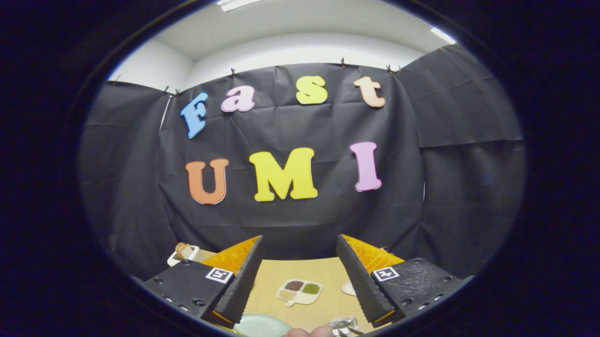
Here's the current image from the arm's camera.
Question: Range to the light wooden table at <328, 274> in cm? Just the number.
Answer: 51.4

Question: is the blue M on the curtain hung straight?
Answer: The M on the curtain is yellow, not blue, and it hangs roughly straight.

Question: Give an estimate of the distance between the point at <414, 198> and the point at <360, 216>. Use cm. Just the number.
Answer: 38.6

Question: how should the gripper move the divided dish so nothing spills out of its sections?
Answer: Keep it level, move slowly

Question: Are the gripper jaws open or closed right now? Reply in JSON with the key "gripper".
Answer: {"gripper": "open"}

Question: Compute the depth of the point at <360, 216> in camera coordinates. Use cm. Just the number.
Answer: 77.9

